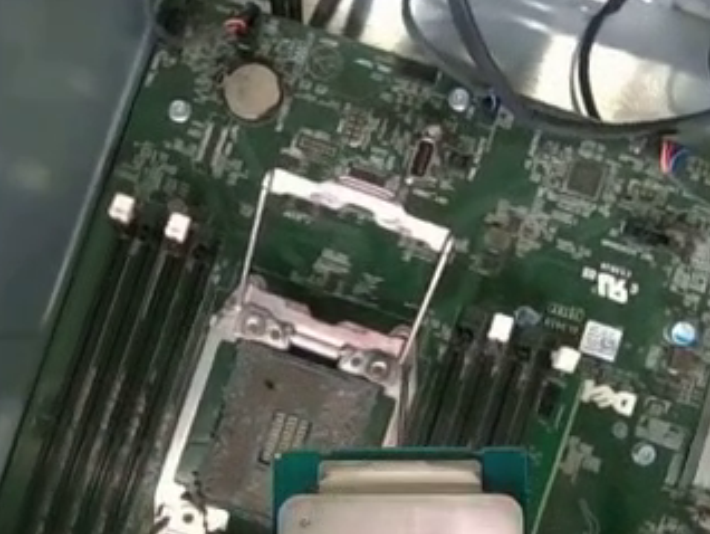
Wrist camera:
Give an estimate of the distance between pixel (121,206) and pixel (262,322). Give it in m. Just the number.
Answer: 0.062
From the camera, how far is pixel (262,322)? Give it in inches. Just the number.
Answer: 12.2
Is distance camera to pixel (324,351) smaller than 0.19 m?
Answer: No.
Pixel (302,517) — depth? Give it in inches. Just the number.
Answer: 6.2
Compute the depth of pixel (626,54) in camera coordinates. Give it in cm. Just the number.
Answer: 32.9
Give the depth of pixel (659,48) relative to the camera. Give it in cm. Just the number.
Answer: 33.0
